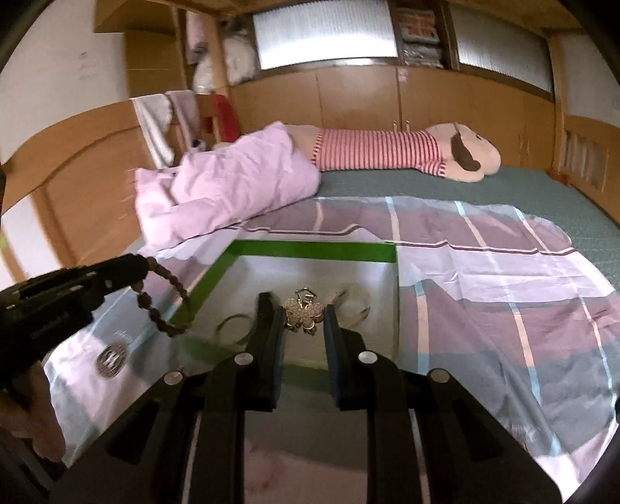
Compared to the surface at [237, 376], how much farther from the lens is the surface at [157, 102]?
Something like 50.7cm.
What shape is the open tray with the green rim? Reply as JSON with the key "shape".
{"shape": "rectangular"}
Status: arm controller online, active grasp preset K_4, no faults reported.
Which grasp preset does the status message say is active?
The active grasp preset is K_4.
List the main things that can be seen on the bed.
Tray with small items, stuffed toy, pink bedding, checked sheet
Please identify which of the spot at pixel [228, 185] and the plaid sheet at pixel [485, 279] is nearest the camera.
That would be the plaid sheet.
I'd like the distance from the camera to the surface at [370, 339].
Somewhere near 28.5cm.
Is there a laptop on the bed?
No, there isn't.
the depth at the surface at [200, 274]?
It's 45.5cm away.
